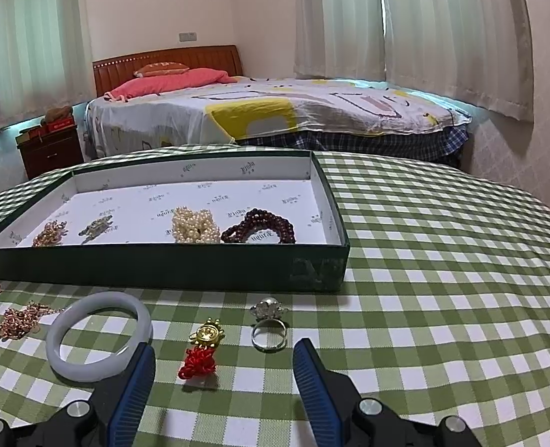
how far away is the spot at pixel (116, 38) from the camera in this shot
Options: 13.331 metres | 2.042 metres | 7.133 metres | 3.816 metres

2.042 metres

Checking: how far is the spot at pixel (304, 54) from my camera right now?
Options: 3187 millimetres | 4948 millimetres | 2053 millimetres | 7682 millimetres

2053 millimetres

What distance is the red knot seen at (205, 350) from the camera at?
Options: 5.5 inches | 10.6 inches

5.5 inches

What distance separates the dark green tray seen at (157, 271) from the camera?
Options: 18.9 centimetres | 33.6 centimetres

18.9 centimetres

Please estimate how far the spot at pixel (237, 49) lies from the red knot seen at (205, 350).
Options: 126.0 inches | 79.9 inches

126.0 inches

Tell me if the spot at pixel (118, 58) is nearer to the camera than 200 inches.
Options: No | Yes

Yes

